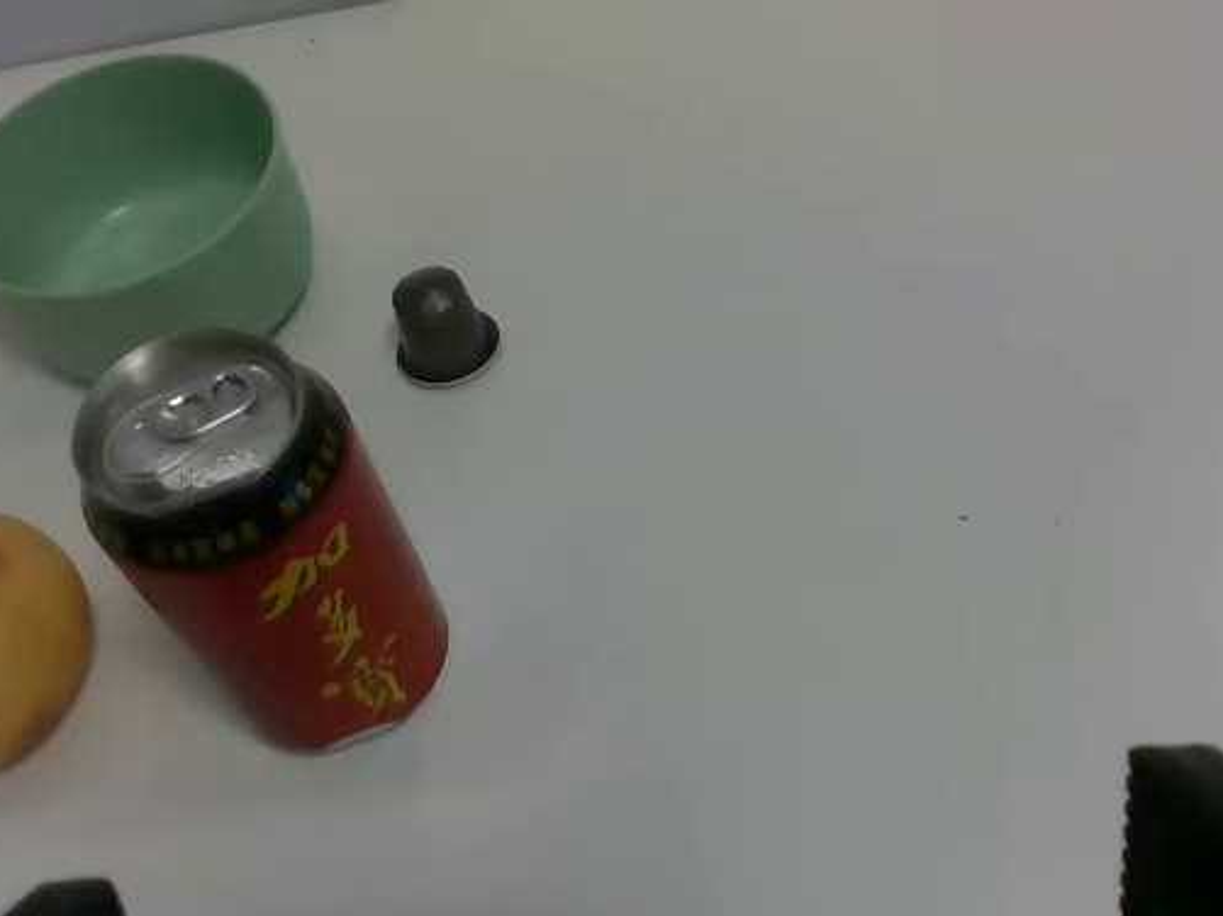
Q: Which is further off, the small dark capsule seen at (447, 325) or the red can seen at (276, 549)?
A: small dark capsule
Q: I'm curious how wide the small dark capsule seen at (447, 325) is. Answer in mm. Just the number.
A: 33
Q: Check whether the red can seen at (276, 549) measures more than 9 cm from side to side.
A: no
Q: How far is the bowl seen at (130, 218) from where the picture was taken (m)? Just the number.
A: 0.561
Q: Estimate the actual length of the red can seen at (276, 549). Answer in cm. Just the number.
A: 11.7
